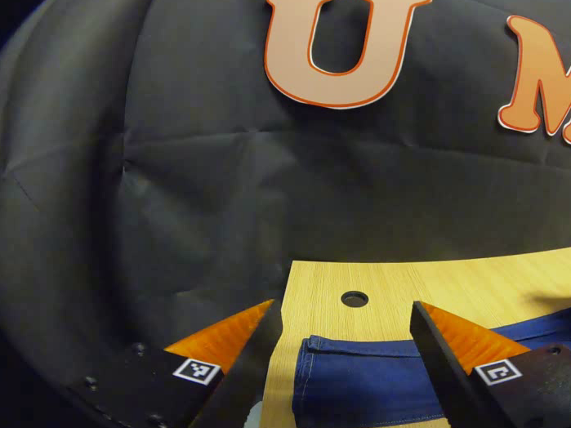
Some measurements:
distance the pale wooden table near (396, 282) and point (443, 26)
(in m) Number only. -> 0.665
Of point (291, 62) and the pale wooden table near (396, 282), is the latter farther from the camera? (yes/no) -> Yes
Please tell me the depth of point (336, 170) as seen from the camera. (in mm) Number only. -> 539
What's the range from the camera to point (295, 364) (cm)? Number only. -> 36.2
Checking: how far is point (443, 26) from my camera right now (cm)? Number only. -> 30.9
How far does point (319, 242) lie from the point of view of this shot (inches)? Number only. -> 25.6
